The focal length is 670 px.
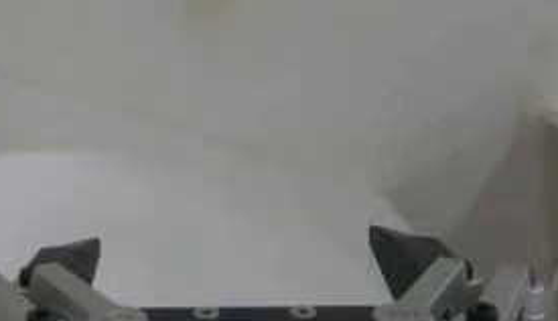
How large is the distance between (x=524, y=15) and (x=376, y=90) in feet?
0.589

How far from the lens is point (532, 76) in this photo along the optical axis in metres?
0.771

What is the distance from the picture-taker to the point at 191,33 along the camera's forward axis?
26.89 inches

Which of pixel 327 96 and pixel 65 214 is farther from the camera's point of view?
pixel 327 96

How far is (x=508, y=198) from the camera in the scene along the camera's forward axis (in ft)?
2.677

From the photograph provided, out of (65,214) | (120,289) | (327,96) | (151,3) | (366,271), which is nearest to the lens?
(120,289)

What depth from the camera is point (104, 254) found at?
41.8cm

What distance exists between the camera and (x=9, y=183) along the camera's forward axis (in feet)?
1.370

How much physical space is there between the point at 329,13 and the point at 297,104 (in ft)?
0.339

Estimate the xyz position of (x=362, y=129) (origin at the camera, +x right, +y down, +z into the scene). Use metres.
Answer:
(0.089, -0.036, 0.755)

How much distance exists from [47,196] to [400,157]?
0.445 m

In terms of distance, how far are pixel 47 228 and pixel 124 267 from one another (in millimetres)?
55

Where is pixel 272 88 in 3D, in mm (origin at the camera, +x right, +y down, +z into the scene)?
(-8, -78, 720)

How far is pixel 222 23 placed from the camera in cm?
68.5

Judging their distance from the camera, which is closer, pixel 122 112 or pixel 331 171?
pixel 122 112

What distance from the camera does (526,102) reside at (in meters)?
0.780

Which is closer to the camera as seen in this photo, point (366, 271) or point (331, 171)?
point (366, 271)

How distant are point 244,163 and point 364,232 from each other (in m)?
0.138

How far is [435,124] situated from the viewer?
0.770 meters

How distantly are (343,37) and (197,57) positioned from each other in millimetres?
157

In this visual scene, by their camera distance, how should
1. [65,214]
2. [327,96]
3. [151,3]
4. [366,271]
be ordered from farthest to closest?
[327,96] > [151,3] > [366,271] > [65,214]

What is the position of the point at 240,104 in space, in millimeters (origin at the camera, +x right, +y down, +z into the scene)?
(-43, -60, 719)

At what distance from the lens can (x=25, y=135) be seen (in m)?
0.547
